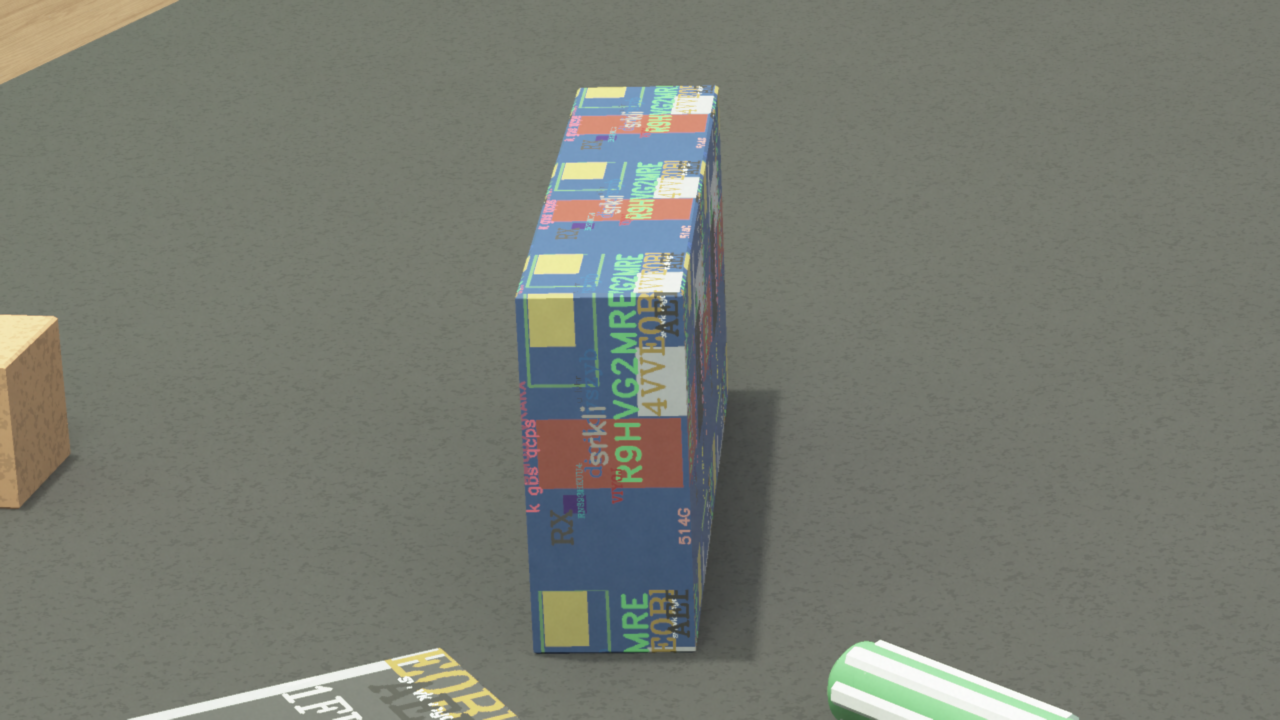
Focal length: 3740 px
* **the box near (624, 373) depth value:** 33.5 inches
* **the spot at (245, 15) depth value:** 57.6 inches
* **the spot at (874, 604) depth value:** 35.4 inches
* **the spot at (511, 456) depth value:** 39.4 inches
